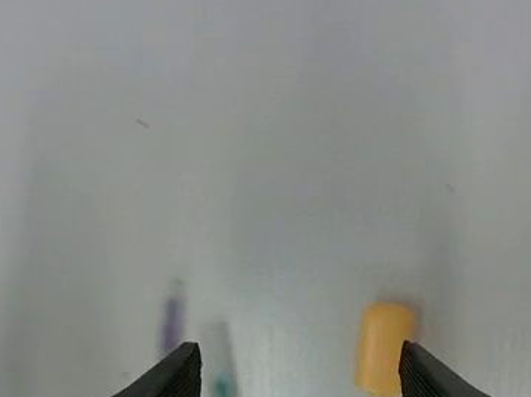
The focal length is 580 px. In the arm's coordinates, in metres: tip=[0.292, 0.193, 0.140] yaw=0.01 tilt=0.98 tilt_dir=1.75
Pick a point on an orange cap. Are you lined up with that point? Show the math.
Orange cap: pixel (387, 322)
Where the gripper would land if lowered straight down: (360, 347)
Offset right in the image ≈ 0.012 m
Offset up in the image ≈ 0.011 m
Image right, in the arm's axes = (cos(yaw), sin(yaw)) = (cos(0.01), sin(0.01)) = (1.000, 0.010)
Image up, in the arm's axes = (-sin(yaw), cos(yaw)) = (-0.010, 1.000)
Move = offset right × image right + offset up × image up = 0.012 × (1.000, 0.010) + 0.011 × (-0.010, 1.000) = (0.012, 0.011) m
Target = tip + move = (0.292, 0.193) + (0.012, 0.011) = (0.304, 0.204) m
Length of the move = √(0.012² + 0.011²) = 0.016 m
Lined up (within 0.02 m)? 0.016 < 0.02, so yes
